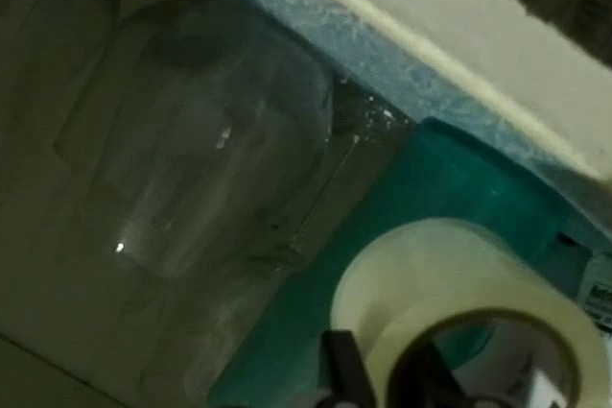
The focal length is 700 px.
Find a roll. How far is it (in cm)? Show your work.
Pixel: (434, 279)
Edge pixels: (331, 320), (585, 315)
Apparent span = sqrt((585 - 331)**2 + (320 - 315)**2) = 254 px
Actual span ~ 5.8 cm
Distance from the camera = focal length * actual span / apparent span = 700 * 5.8 / 254 = 16.0 cm
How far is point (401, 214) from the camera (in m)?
0.247
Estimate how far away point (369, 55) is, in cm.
21.4
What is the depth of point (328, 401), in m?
0.130
